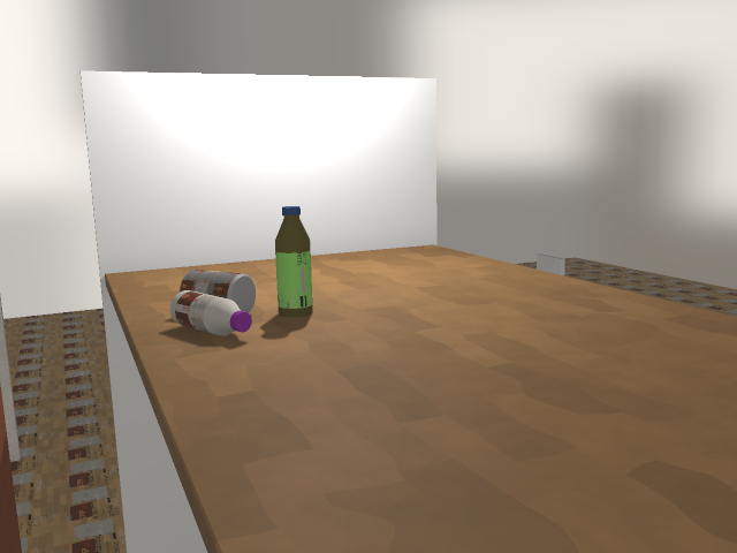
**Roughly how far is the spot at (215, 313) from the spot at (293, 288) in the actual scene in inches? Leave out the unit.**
6.4

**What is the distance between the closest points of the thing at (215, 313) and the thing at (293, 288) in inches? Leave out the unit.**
4.1

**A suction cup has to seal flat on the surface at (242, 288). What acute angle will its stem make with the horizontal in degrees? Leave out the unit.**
0

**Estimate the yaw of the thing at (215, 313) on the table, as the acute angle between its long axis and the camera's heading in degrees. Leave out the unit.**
47

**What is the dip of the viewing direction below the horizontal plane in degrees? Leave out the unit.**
11

